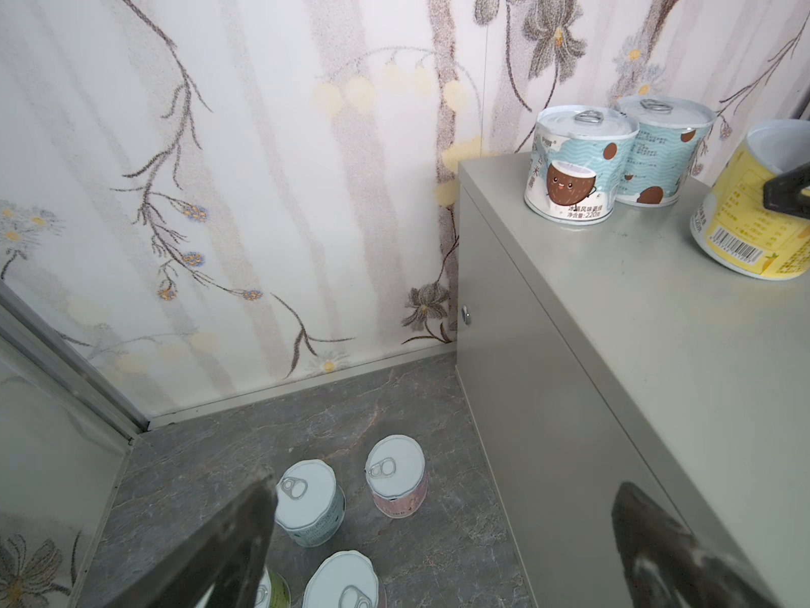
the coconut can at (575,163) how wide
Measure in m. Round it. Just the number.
0.07
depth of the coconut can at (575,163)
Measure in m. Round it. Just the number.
0.24
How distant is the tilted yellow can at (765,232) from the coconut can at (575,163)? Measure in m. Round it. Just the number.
0.12
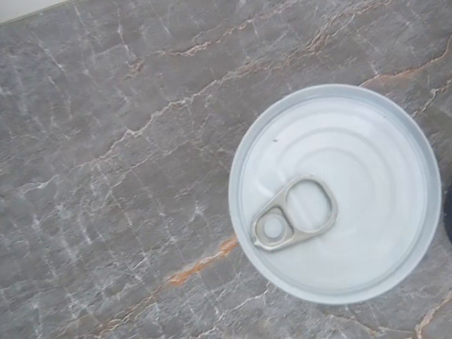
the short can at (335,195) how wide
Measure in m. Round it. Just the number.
0.08
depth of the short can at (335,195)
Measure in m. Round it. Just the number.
0.13
